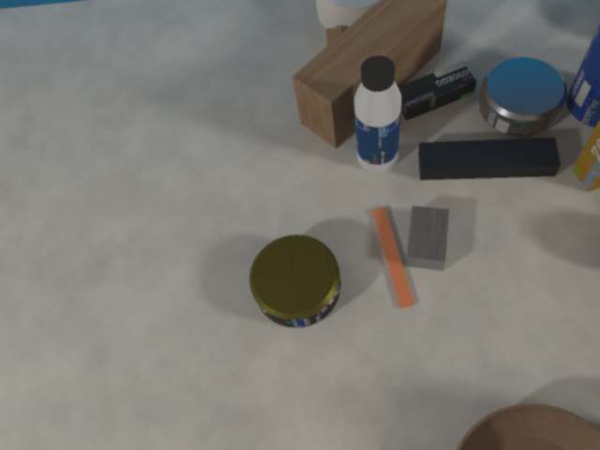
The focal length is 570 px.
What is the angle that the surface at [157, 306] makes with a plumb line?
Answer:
90°
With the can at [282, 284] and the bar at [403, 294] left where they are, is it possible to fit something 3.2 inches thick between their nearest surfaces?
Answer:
No
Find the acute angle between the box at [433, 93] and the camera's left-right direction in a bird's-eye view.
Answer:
21°
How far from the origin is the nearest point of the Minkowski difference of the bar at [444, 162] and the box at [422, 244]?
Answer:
1.7 inches
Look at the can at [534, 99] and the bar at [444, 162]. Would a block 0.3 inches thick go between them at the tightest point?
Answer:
Yes
